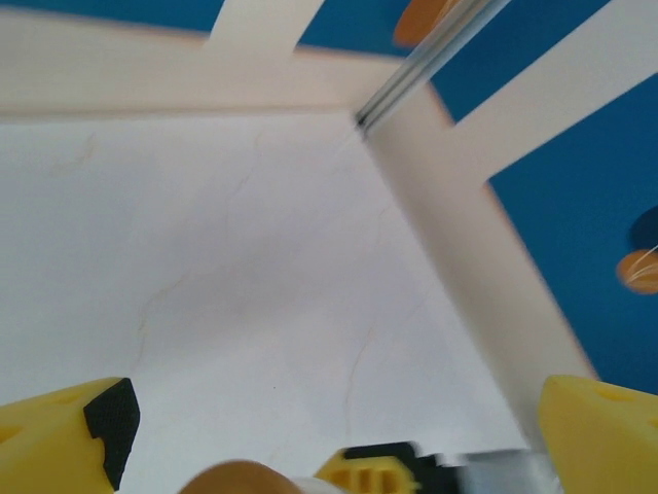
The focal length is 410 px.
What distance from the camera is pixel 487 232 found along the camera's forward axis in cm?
70.6

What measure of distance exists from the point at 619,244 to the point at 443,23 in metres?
0.429

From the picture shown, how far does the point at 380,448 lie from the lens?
7.91 inches

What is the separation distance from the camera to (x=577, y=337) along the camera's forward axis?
2.089ft

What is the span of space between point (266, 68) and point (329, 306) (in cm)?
33.6

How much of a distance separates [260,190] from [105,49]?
0.788 ft

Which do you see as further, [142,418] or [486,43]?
[486,43]

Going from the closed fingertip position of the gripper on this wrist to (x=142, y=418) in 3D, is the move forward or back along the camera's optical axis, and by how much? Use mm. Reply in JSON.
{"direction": "forward", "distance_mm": 282}

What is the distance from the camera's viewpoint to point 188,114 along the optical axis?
0.550 metres

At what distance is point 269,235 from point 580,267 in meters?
0.471

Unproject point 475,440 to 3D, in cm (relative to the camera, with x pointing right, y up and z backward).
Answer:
(21.8, -29.0, -59.9)

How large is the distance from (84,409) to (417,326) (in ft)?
1.943

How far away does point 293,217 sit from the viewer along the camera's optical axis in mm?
581

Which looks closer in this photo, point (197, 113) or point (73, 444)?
point (73, 444)

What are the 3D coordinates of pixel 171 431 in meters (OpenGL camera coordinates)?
(-0.152, -0.177, -0.384)

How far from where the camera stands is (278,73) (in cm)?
57.5

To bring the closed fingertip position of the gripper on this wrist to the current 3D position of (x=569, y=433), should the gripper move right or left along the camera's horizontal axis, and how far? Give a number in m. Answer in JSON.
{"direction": "right", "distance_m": 0.048}

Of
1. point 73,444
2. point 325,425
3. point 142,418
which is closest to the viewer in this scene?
point 73,444

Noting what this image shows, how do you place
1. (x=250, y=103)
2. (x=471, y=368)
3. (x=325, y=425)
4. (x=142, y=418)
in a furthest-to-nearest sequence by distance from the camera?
(x=471, y=368)
(x=250, y=103)
(x=325, y=425)
(x=142, y=418)

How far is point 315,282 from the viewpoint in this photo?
55.4cm

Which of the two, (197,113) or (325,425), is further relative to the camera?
(197,113)

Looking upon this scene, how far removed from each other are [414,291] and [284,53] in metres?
0.406

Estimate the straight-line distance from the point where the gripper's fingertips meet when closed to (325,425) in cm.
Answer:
42.1

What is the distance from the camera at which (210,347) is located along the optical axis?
43.8 cm

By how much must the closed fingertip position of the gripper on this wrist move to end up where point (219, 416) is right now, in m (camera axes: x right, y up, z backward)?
(-0.115, -0.140, -0.321)

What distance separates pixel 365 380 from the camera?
535mm

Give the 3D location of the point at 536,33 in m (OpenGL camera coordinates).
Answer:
(0.304, 0.313, -0.588)
